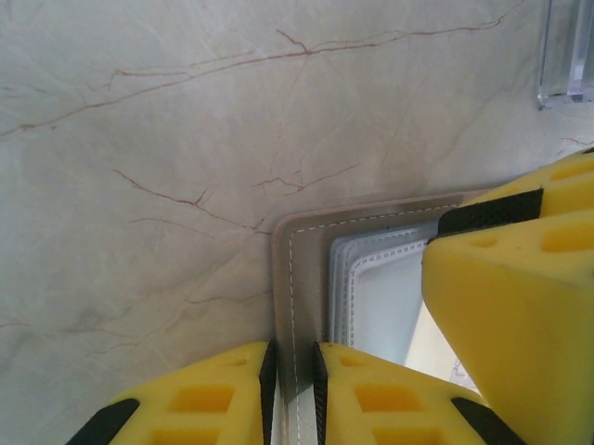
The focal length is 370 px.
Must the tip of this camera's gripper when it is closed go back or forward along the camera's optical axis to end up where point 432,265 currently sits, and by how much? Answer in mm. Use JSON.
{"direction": "back", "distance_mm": 22}

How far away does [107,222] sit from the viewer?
68mm

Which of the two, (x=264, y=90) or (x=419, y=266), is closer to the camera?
(x=264, y=90)

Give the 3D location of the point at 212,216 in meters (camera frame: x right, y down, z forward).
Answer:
(-0.017, -0.002, 0.077)

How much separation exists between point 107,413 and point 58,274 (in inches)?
1.04

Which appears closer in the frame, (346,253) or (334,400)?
(334,400)

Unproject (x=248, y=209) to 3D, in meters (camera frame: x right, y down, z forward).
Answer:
(-0.010, -0.003, 0.080)

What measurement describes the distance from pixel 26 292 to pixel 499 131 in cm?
12.7

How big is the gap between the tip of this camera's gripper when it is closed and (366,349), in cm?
2.1

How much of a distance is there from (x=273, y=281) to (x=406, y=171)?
1.82 inches

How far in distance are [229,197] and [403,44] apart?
5.5cm

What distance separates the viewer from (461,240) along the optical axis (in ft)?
0.219

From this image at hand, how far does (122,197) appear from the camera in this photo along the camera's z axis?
68 millimetres

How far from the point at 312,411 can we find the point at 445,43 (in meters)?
0.103

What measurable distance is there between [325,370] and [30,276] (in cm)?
5.8

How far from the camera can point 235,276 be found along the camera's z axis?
83mm

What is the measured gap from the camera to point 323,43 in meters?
0.078

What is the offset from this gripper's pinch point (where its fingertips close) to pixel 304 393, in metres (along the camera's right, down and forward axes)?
(0.003, 0.010, 0.003)

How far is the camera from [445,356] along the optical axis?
0.118 metres

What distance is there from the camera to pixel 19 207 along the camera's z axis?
0.061 metres

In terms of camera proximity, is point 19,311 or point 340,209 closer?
point 19,311

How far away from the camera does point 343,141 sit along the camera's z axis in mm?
87

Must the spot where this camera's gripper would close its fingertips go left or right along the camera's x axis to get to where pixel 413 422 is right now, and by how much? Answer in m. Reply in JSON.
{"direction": "right", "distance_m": 0.018}

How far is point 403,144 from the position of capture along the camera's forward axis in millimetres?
95

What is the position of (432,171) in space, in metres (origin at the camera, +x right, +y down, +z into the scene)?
(0.039, -0.015, 0.102)
